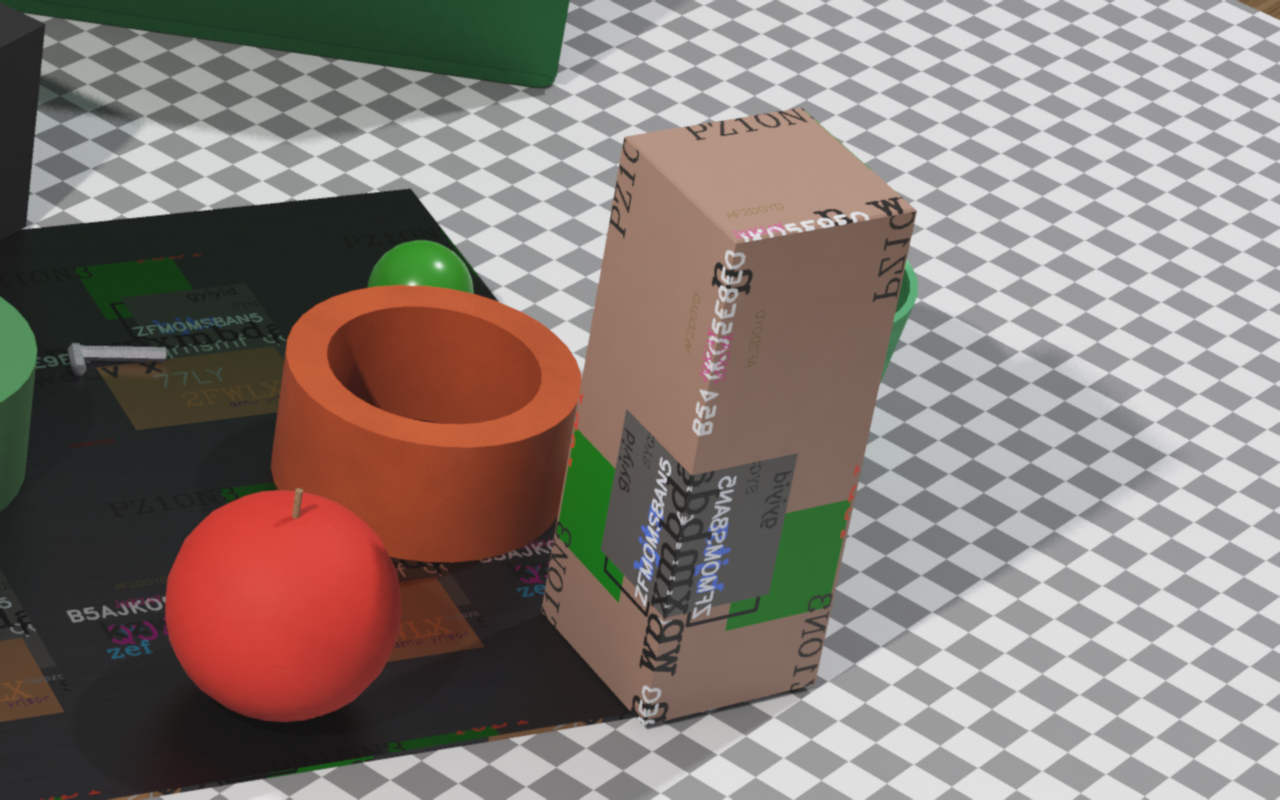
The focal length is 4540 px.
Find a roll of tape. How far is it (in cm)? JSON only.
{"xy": [432, 380], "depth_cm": 163.7}
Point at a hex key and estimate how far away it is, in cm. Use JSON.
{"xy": [112, 355], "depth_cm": 164.5}
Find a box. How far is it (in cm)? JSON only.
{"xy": [724, 410], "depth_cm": 144.7}
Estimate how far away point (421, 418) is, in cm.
164.6
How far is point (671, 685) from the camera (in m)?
1.50
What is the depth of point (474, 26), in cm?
185.4
